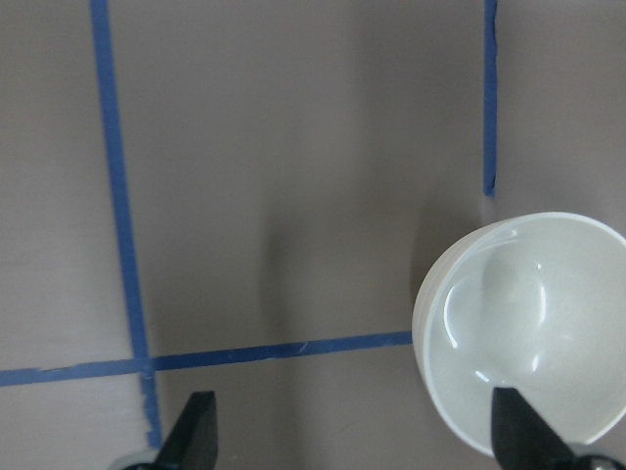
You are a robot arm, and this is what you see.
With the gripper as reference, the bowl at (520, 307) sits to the right.
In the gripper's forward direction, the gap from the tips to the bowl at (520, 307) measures 17 centimeters.
